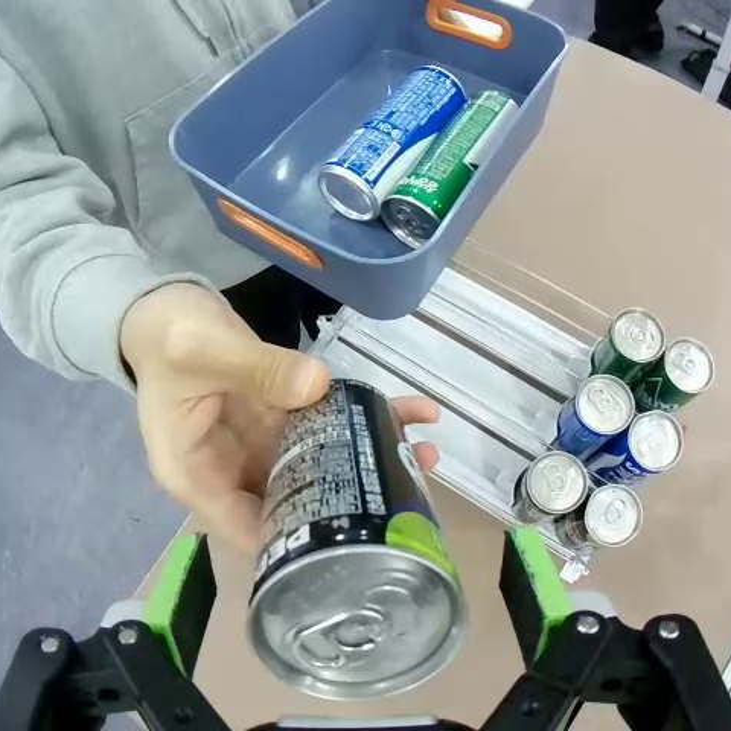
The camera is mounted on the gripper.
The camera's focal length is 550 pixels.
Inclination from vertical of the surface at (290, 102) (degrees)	4
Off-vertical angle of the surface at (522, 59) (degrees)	8
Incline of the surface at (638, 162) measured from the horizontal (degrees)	0
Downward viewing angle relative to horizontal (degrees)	69
